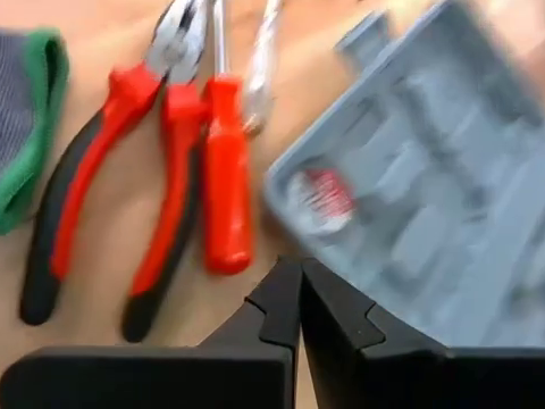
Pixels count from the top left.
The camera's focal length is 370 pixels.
What is the depth value of the spot at (72, 219)? [centimetres] Digits only. 13.9
What is the depth value of the red-handled pliers near (72, 205)? [centimetres] Digits only. 13.9
What is the depth value of the spot at (474, 312)? [centimetres] Digits only. 21.8
What is the depth value of the spot at (81, 55)? [centimetres] Digits only. 16.3
What is the depth value of the spot at (351, 230)? [centimetres] Digits only. 19.6
